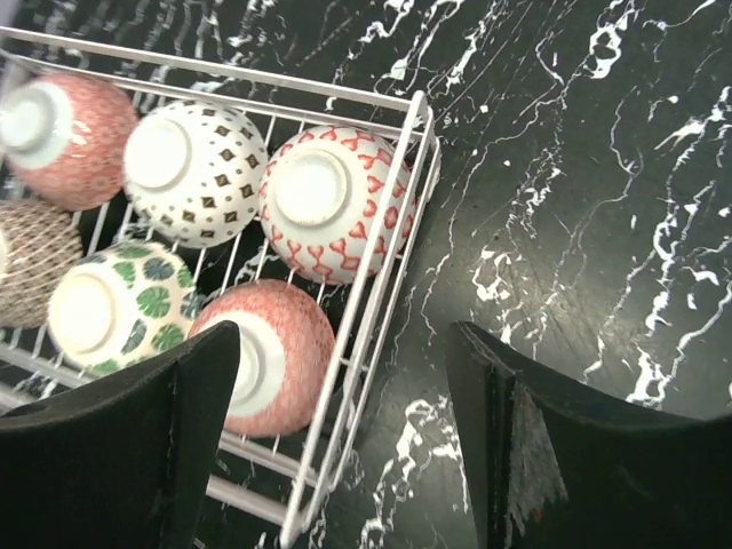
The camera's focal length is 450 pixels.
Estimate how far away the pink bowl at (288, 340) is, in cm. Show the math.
True size ≈ 10.9 cm
Edge pixels: (241, 284), (298, 429)
Apparent size = sqrt((298 - 241)^2 + (429 - 284)^2) = 156 px
Distance from the camera = focal length * true size / apparent size = 450 * 10.9 / 156 = 31.4 cm
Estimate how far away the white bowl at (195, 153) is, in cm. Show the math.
True size ≈ 10.2 cm
Edge pixels: (177, 240), (207, 103)
Apparent size = sqrt((207 - 177)^2 + (240 - 103)^2) = 140 px
Distance from the camera = focal length * true size / apparent size = 450 * 10.2 / 140 = 32.8 cm
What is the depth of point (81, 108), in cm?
34.4
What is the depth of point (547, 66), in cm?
35.1
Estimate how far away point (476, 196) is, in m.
0.358
